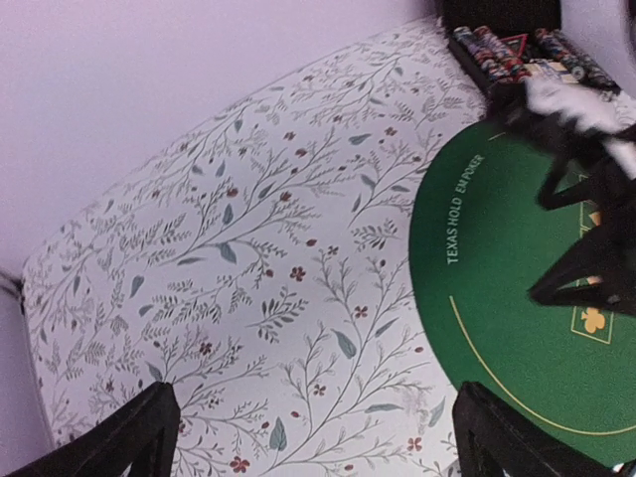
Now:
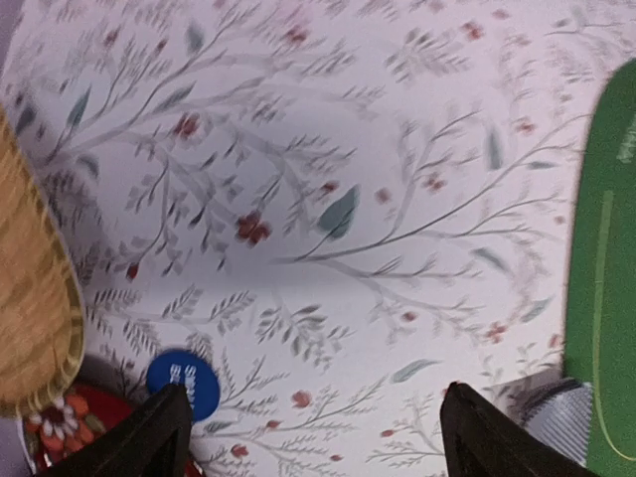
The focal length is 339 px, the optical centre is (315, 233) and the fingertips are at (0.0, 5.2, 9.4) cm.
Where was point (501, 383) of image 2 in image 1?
[443, 469]
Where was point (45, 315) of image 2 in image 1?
out of view
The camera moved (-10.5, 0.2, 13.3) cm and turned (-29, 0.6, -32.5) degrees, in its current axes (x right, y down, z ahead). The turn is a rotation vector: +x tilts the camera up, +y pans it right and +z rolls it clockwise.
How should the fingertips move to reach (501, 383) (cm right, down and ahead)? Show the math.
Same point in image 1: (443, 469)
Lens distortion: too large to triangulate
Depth by eye ≈ 18.7 cm
Right of the camera ≈ 12.4 cm
Down from the camera ≈ 9.9 cm
Offset = (right, down, depth) - fingertips = (12.4, 9.9, 18.7) - (0.0, 5.2, 9.4) = (12.4, 4.7, 9.3) cm
Is that point where the fingertips would close? no
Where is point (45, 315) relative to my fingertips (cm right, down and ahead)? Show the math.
Same point in image 1: out of view, so can't triangulate
Depth by eye ≈ 16.1 cm
Right of the camera ≈ -16.8 cm
Down from the camera ≈ 5.1 cm
Offset = (right, down, depth) - fingertips = (-16.8, 5.1, 16.1) - (0.0, 5.2, 9.4) = (-16.8, -0.1, 6.7) cm
Is that point where the fingertips would close? no
